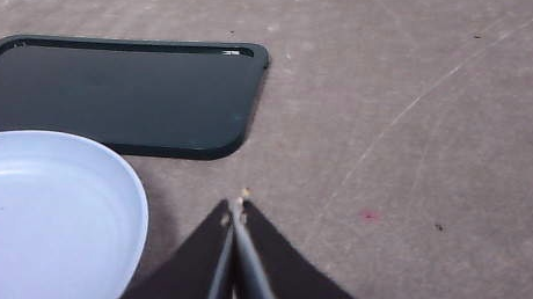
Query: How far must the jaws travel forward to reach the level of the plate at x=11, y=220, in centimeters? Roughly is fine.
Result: Approximately 16 centimeters.
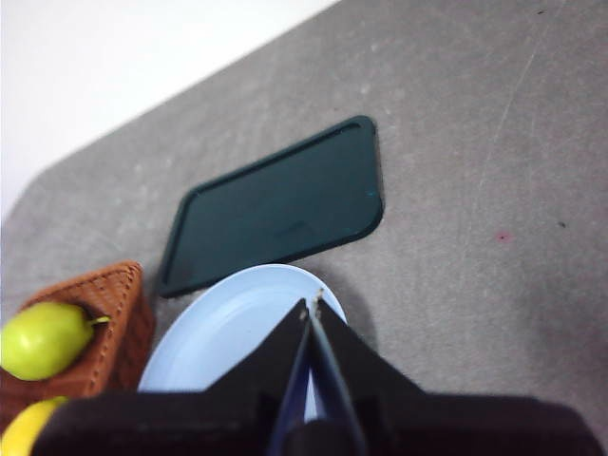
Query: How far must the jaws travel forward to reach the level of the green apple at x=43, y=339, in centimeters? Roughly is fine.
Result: Approximately 25 centimeters.
